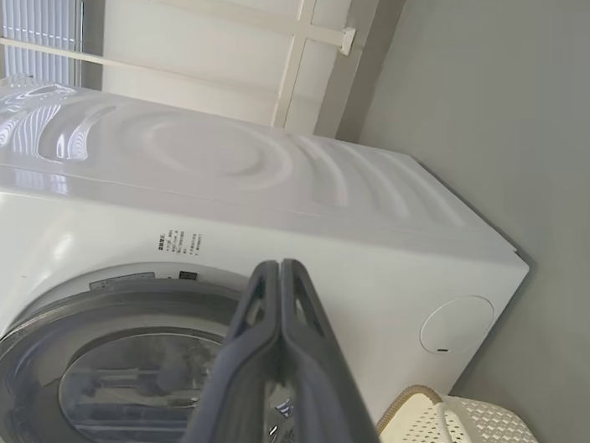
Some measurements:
Q: need distance the machine at pixel [234, 180] to point [87, 39]
A: Close to 75 centimetres.
Q: In this picture, how far from the camera is the machine at pixel [234, 180]?
A: The camera is 48 centimetres from the machine at pixel [234, 180].
Q: Guess how far the white rack at pixel [309, 29] is from the lens.
A: It's roughly 100 centimetres from the lens.
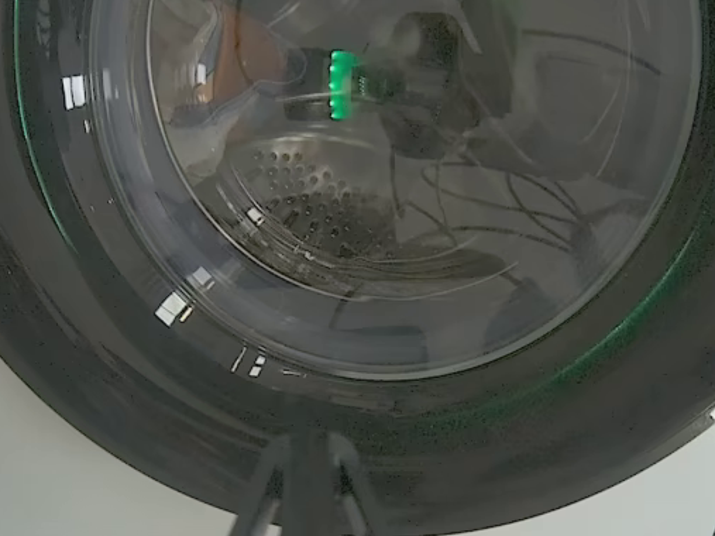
Q: need distance point [502, 124] to point [671, 505]
A: Close to 25 centimetres.
Q: In this picture, how far from the camera is point [78, 86]?
A: The camera is 31 centimetres from point [78, 86].
Q: Guess how far point [26, 460] is from the lens.
A: It's roughly 41 centimetres from the lens.
